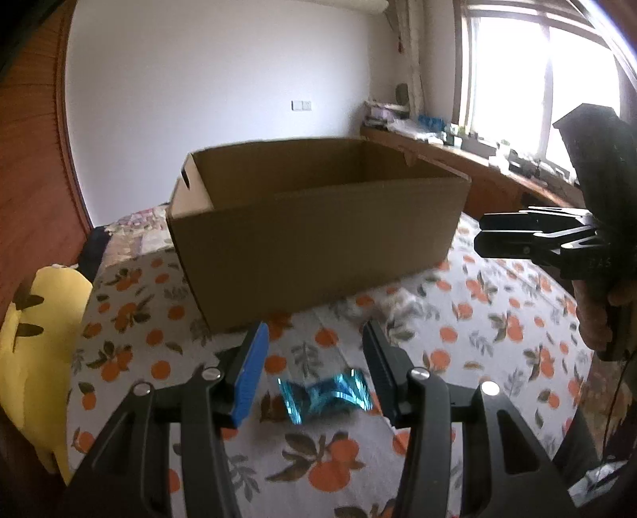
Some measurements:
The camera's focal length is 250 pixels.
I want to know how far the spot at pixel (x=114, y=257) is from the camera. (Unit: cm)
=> 63.3 centimetres.
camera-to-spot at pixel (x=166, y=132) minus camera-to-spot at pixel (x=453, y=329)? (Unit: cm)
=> 116.0 centimetres.
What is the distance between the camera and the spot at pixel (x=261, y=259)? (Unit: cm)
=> 17.9 centimetres.
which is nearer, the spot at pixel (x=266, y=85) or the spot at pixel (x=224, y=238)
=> The spot at pixel (x=224, y=238).
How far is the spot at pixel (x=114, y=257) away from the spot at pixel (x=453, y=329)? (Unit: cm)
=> 93.9 centimetres.
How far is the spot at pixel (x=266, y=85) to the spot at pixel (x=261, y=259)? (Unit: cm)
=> 194.4 centimetres.
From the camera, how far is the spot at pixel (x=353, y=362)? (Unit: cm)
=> 19.5 centimetres.
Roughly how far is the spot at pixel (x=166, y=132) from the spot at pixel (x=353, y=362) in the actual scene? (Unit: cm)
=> 196.4 centimetres.
